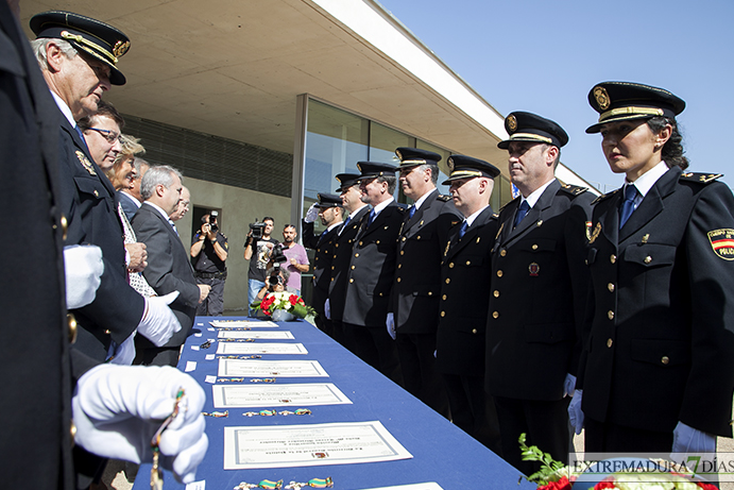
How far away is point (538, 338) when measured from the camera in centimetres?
232

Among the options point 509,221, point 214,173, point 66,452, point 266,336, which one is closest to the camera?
point 66,452

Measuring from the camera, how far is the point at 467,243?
314 centimetres

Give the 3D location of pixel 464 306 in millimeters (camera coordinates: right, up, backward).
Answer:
(625, -393, -3020)

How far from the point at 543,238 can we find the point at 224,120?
8.50 metres

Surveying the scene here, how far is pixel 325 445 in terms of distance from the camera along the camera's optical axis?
136 cm

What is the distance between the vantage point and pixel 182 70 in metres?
7.11

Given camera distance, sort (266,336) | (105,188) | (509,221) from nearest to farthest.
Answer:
(105,188), (509,221), (266,336)

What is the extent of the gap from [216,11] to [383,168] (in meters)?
2.71

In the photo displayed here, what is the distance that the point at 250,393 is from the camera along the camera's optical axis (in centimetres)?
186

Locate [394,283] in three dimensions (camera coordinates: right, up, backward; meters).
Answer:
(0.23, -0.32, -3.97)

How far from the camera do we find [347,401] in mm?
1798

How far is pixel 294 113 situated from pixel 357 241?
534 centimetres

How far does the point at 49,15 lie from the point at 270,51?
490 centimetres

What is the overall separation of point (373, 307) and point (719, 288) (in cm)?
303

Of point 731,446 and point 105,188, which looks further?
point 731,446

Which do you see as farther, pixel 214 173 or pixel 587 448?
pixel 214 173

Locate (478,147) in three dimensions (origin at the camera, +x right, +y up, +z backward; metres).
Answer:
(2.64, 2.31, -11.14)

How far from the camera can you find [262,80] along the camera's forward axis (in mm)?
7469

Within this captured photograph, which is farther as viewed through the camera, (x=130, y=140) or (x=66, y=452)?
(x=130, y=140)

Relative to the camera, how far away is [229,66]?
691 centimetres

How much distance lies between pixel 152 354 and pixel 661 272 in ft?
8.62

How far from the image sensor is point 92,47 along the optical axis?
1.76 m
